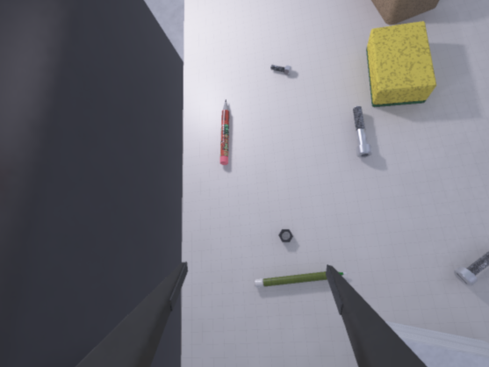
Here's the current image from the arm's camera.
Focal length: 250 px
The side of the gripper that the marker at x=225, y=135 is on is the left.
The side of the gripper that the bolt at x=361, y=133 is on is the right.
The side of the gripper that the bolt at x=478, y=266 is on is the right.
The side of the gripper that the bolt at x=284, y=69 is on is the right.
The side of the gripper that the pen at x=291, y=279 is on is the right.
